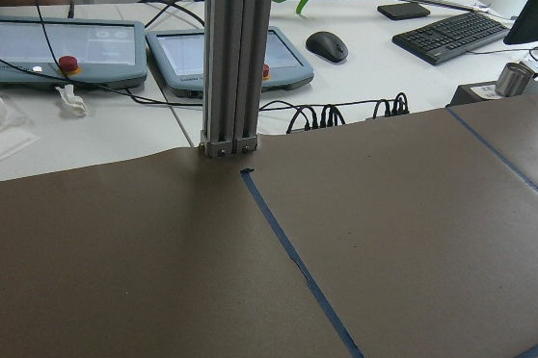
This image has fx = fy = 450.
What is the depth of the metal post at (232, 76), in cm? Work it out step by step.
Physical size ≈ 6.5 cm
Endpoints: (203, 75), (261, 77)
Apparent size = √((261 − 203)² + (77 − 75)²) = 58 px
Distance from the camera = focal length × physical size ÷ apparent size = 450 × 6.5 ÷ 58 = 50.4 cm
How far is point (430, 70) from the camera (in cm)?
109.9
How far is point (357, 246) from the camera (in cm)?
51.2
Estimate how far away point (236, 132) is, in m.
0.55
